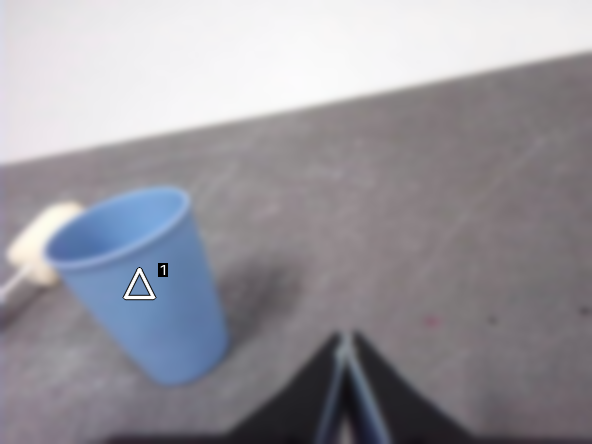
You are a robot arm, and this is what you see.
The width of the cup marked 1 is 6.9 cm.
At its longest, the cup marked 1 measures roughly 12.2 cm.
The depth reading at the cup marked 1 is 24.6 cm.
